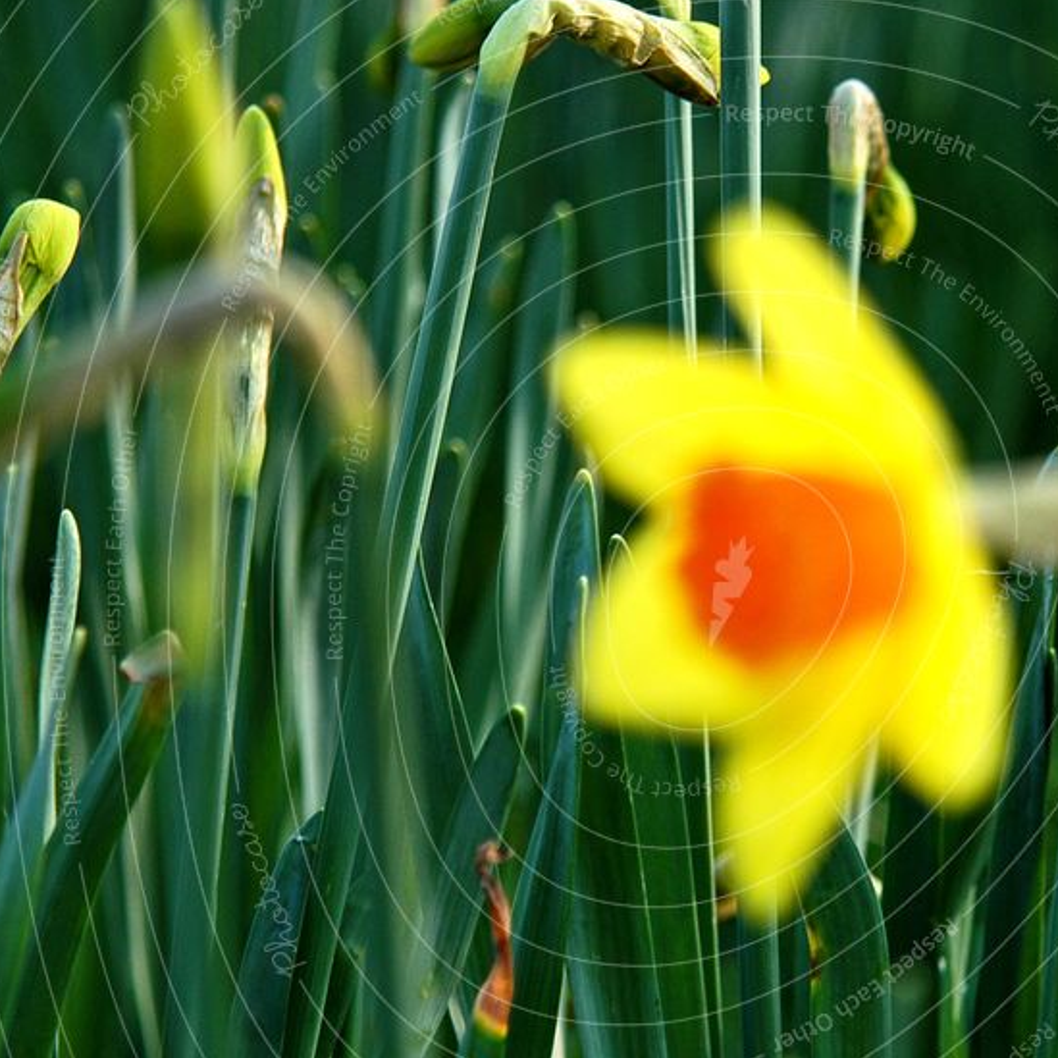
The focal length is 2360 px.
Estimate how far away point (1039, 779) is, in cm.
26.6
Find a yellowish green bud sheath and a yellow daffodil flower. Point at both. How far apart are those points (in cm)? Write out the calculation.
Yellowish green bud sheath: pixel (257, 318), depth ≈ 26.2 cm
Yellow daffodil flower: pixel (787, 561), depth ≈ 26.3 cm
Difference across the image ≈ 6.5 cm
Depth difference = 26.3 − 26.2 = 0.1 cm
Total distance = √(difference across the image² + depth difference²) = √(6.5² + 0.1²) = 6.5 cm
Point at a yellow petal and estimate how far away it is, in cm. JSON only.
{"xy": [825, 332], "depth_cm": 26.0}
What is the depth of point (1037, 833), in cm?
26.6
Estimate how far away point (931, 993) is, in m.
0.27
